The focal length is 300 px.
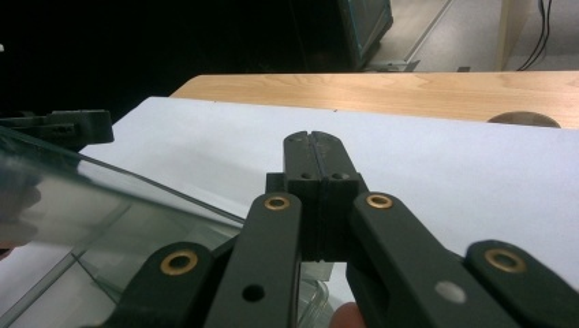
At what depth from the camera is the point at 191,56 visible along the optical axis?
107.5cm

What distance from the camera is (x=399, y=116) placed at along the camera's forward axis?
265 mm

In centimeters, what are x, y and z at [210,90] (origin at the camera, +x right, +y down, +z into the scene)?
(-13.6, -12.6, 51.5)

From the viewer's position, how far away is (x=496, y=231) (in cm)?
16.8

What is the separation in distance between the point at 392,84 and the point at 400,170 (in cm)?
15.6

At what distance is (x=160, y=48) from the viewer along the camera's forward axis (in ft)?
3.184

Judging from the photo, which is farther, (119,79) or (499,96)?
(119,79)

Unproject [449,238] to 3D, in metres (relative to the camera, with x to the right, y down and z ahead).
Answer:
(0.095, 0.044, 0.175)

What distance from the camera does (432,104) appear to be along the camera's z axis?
294 millimetres

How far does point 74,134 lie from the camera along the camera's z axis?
214 mm

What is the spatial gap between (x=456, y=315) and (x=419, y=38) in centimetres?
199.7

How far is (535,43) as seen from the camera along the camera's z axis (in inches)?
51.55

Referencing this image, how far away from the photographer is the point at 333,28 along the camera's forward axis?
1.324 metres

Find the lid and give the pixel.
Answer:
(101, 205)

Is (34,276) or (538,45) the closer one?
(34,276)

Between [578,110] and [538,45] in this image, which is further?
[538,45]

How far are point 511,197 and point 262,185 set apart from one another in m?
0.181

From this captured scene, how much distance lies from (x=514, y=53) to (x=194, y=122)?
4.997 ft
